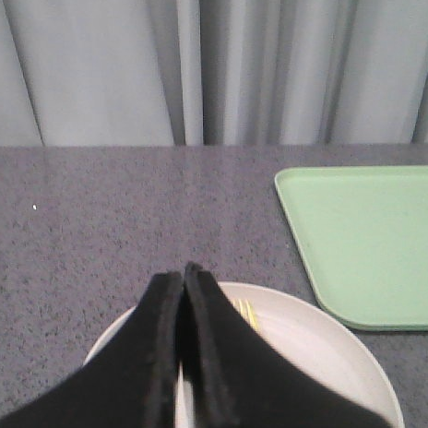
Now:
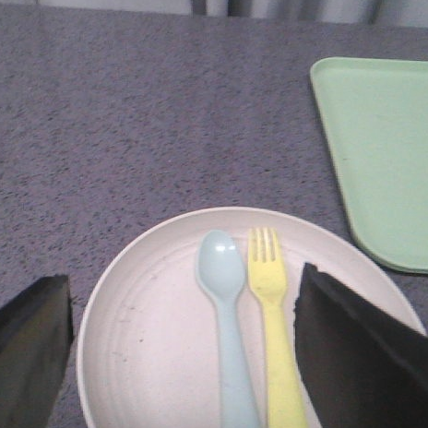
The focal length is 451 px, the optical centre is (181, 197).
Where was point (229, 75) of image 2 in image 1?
[206, 187]
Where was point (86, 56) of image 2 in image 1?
[83, 181]
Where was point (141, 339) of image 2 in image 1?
hidden
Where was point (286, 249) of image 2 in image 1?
[260, 317]
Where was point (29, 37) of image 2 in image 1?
[34, 170]
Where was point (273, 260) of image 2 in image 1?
hidden
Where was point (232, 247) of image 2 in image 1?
hidden
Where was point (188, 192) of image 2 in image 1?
hidden
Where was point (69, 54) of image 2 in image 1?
[69, 180]
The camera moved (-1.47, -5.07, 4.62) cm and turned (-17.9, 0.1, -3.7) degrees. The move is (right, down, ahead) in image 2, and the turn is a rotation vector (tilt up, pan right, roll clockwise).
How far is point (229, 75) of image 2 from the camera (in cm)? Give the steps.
Same point in image 1: (206, 187)
Lens distortion: small
Without the rotation = (206, 187) rotated by (17.9, -0.1, 3.7) degrees = (212, 42)
Parallax in y = 42 − 75 = -33 px
Pixels from centre = 42 − 197 = -155 px
Depth = (focal length × move down − pixels from centre × move ahead) ÷ parallax = (451 × (-5.07) − (-155) × 4.62) ÷ (-33) = (-2286.57 − (-716.1)) ÷ (-33) = -1570.47 ÷ (-33) = 47.6 cm
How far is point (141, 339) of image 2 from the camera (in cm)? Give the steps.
Same point in image 1: hidden, so can't triangulate
Depth ≈ 28.5 cm
